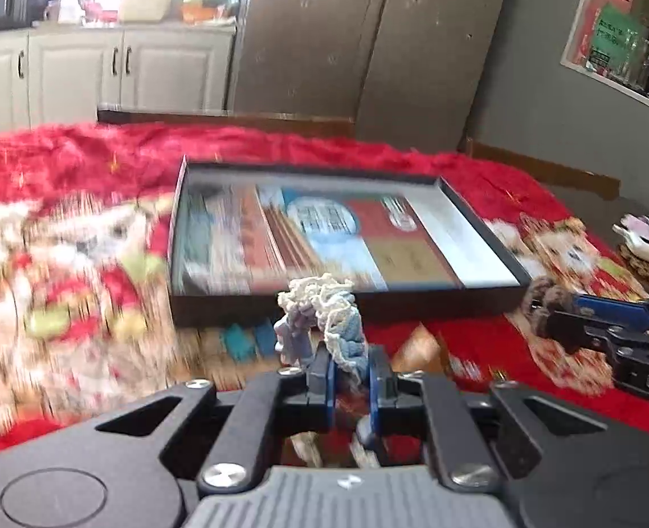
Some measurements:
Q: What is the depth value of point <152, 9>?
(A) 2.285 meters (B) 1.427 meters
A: B
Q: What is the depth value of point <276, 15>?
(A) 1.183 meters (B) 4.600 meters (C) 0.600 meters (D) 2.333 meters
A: A
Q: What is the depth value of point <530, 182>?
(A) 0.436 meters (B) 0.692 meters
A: B
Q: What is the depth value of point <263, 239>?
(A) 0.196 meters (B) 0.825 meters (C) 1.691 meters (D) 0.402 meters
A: D
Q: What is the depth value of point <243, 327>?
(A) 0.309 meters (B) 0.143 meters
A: A
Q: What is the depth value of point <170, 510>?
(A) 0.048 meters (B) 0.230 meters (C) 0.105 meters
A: A
